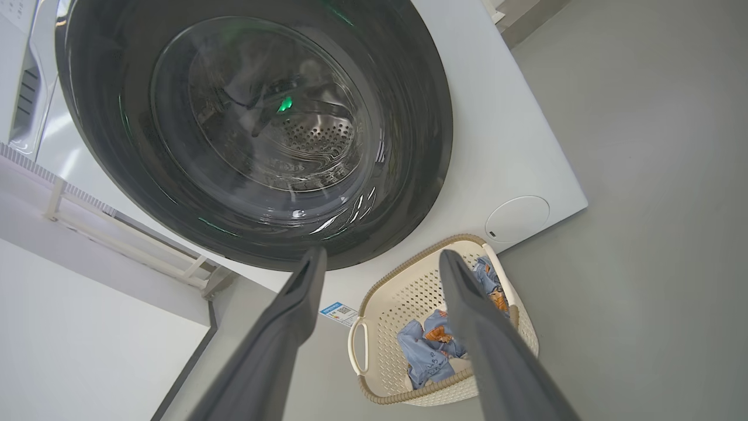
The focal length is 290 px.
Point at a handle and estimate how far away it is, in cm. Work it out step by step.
Location: (359, 322)
Opposite edges: (358, 317), (358, 375)
Size in the image = 375 - 317 = 58 px
Actual size ≈ 9.7 cm
Distance = focal length * actual size / size in the image = 290 * 9.7 / 58 = 48.5 cm
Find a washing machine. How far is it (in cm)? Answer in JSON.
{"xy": [281, 126], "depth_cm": 42.5}
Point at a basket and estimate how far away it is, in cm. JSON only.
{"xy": [404, 299], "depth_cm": 57.4}
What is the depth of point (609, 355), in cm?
35.9
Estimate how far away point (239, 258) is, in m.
0.488
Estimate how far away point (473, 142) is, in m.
0.390
